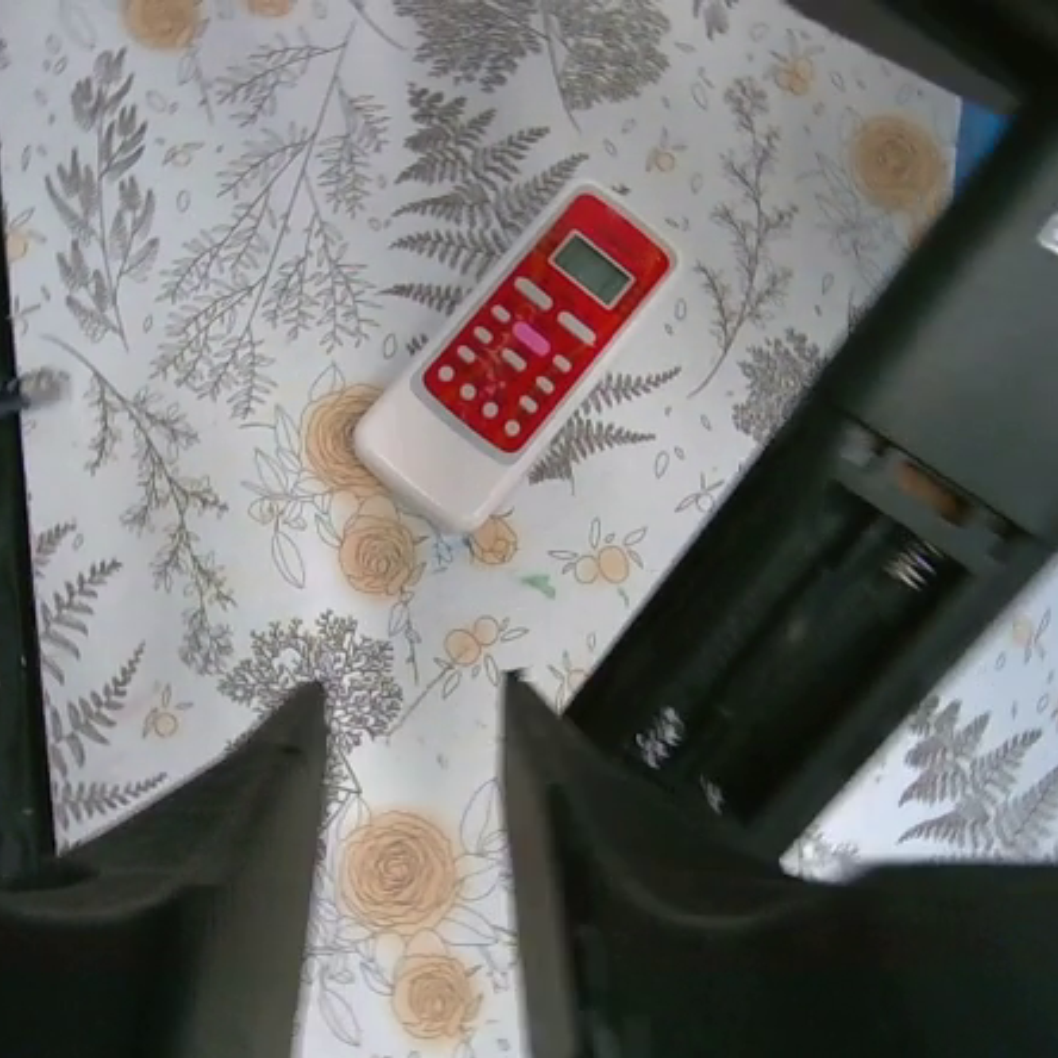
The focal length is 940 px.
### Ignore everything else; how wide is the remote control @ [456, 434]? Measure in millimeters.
51mm.

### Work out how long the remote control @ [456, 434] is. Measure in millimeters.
130mm.

